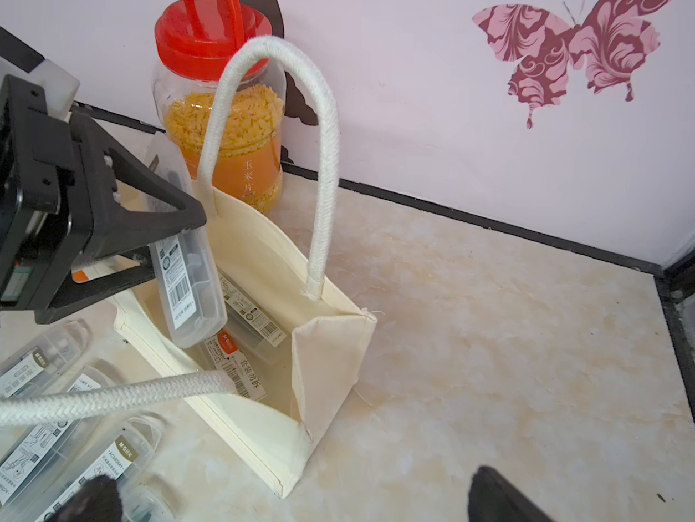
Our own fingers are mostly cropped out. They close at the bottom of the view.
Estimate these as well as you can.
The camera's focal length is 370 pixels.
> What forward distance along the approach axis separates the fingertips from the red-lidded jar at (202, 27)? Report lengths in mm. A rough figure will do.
about 332 mm
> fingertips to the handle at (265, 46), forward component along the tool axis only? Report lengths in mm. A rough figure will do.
about 169 mm
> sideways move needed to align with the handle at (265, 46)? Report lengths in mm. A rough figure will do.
18 mm left
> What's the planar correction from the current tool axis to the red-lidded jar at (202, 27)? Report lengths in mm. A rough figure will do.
86 mm left, then 129 mm up
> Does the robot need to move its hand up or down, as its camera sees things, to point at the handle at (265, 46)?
up
